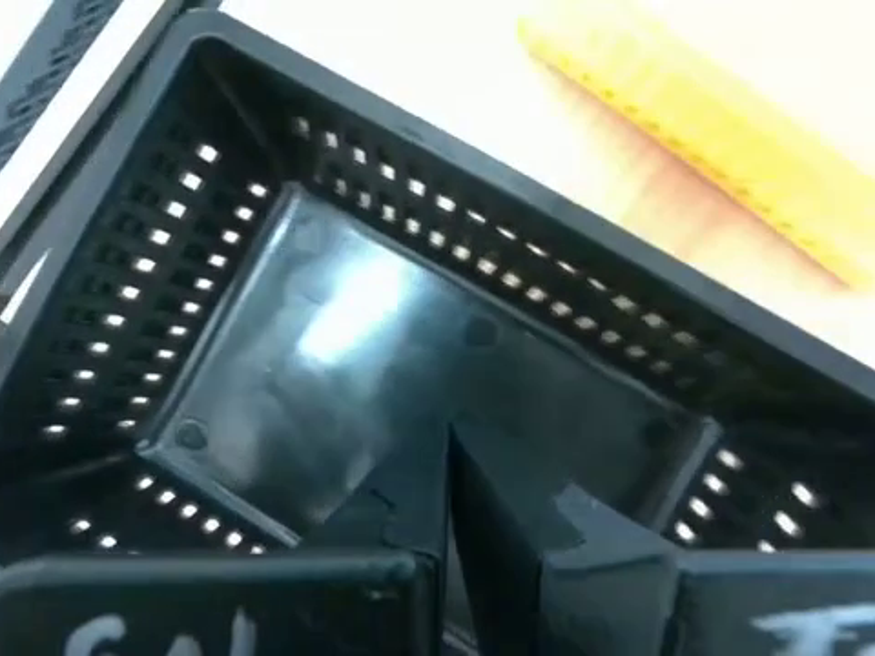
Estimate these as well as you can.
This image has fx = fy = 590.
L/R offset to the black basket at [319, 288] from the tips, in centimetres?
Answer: left 3.5 cm
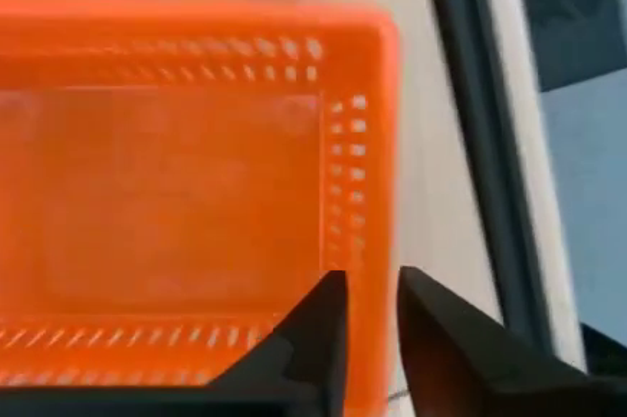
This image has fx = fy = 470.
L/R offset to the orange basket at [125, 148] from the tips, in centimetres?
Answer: left 9.0 cm
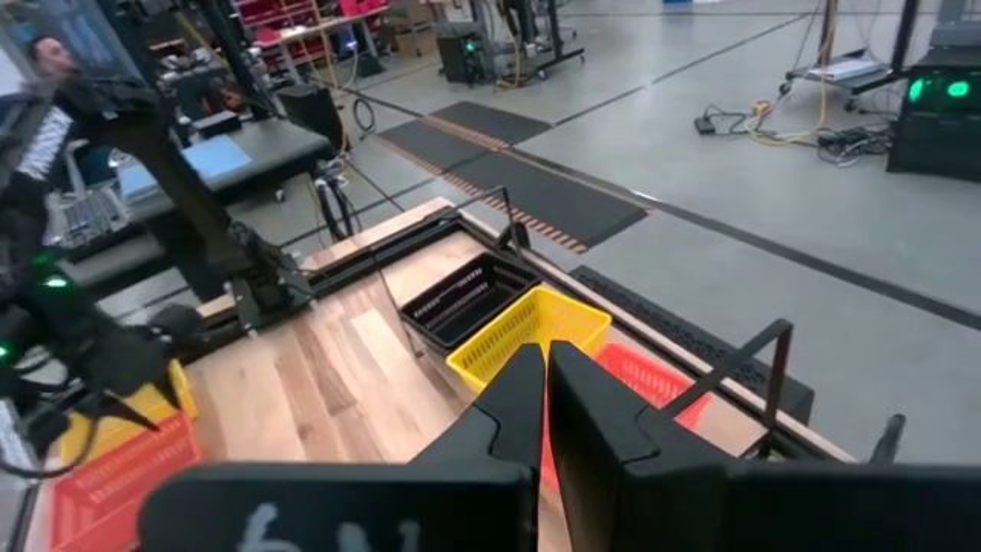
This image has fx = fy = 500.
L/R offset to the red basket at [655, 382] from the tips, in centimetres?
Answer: right 13.8 cm
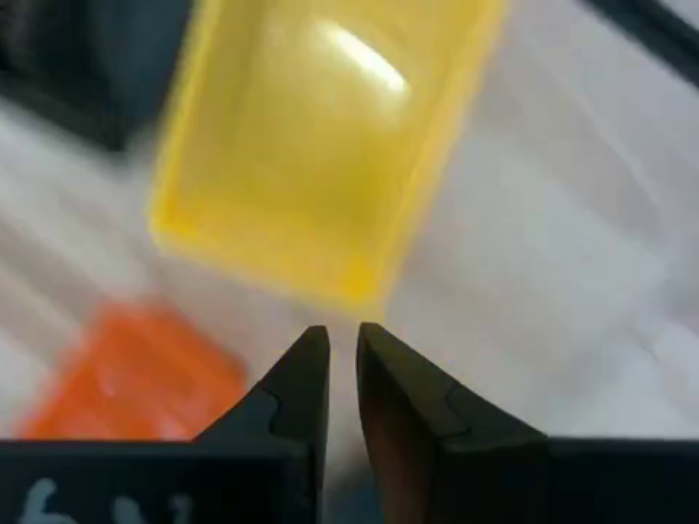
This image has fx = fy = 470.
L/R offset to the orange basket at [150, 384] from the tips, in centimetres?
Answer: left 12.4 cm
